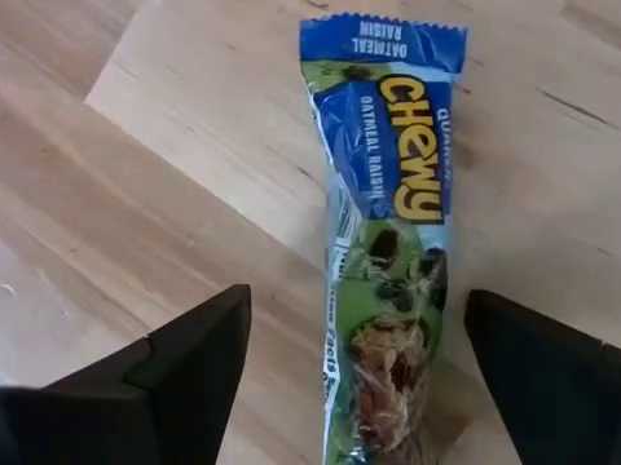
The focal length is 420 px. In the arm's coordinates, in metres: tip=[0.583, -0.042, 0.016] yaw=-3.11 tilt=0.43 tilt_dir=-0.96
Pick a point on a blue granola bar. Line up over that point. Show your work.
Blue granola bar: pixel (388, 246)
Spot straight below the gripper: (370, 309)
Error right in the picture ≈ 0.007 m
Error up in the picture ≈ 0.017 m
Picture right, in the arm's axes = (cos(yaw), sin(yaw)) = (cos(-3.11), sin(-3.11)) = (-1.000, -0.032)
Picture up, in the arm's axes = (-sin(yaw), cos(yaw)) = (0.032, -1.000)
Move = error right × picture right + error up × picture up = 0.007 × (-1.000, -0.032) + 0.017 × (0.032, -1.000) = (-0.006, -0.017) m
New position = tip + move = (0.583, -0.042) + (-0.006, -0.017) = (0.577, -0.059) m
Length of the move = √((-0.006)² + (-0.017)²) = 0.018 m
Already lined up (within 0.02 m)? 0.018 < 0.02, so yes
